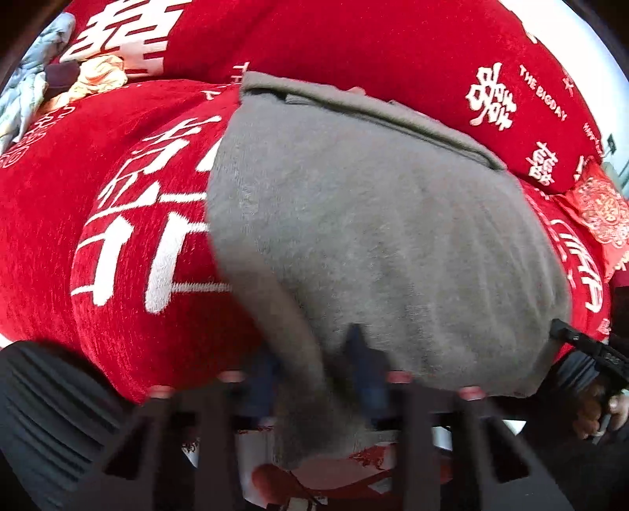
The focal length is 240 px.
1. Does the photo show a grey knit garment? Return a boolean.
True
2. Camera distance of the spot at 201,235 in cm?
12.4 cm.
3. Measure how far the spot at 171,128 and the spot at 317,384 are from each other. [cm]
26.1 cm.
